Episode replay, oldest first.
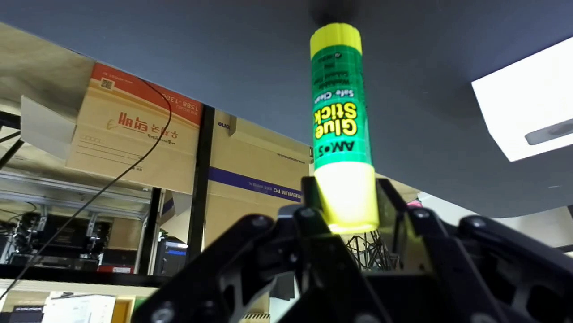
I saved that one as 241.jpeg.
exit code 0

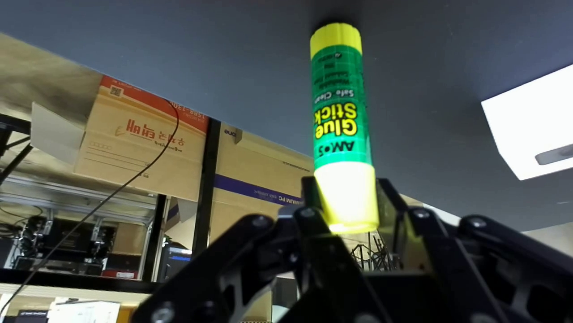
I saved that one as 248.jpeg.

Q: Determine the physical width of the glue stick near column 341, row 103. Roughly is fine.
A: 28 millimetres
